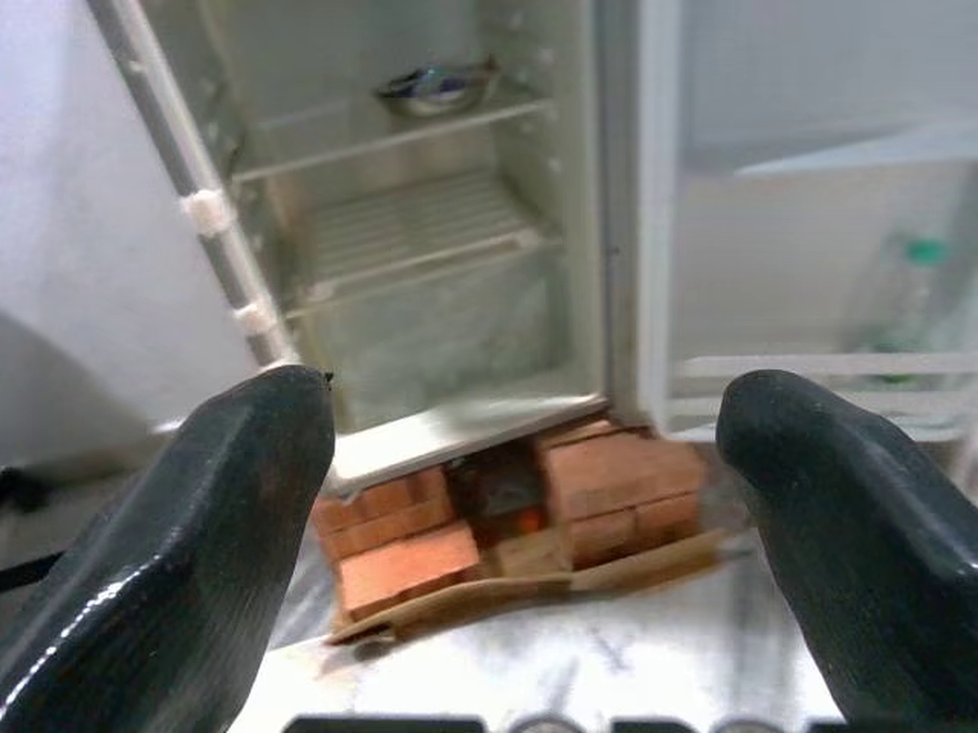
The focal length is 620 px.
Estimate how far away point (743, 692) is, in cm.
82.3
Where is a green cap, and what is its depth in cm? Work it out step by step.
Pixel: (925, 252)
Opposite edges: (905, 252), (948, 252)
Span in the image = 948 - 905 = 43 px
Physical span ≈ 4.5 cm
Depth = focal length · physical span / span in the image = 620 · 4.5 / 43 = 64.9 cm
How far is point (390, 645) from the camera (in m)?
0.931
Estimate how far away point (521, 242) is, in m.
0.841
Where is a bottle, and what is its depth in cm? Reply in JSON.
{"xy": [891, 319], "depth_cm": 73.1}
